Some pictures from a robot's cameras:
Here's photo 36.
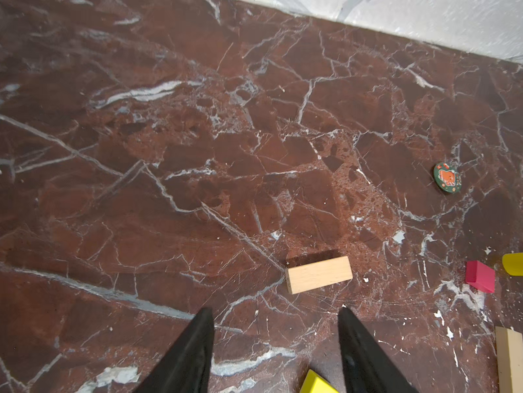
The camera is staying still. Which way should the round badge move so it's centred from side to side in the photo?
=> left
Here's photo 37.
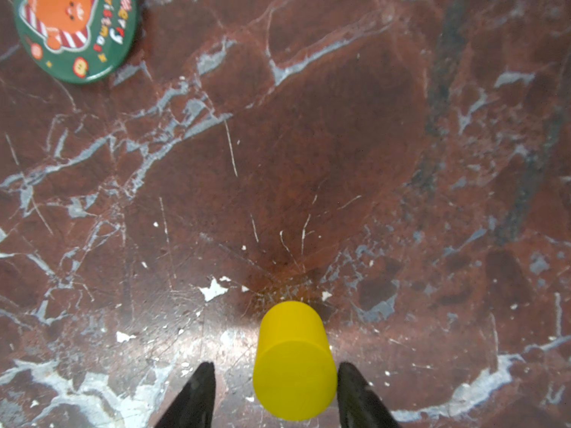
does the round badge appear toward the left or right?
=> left
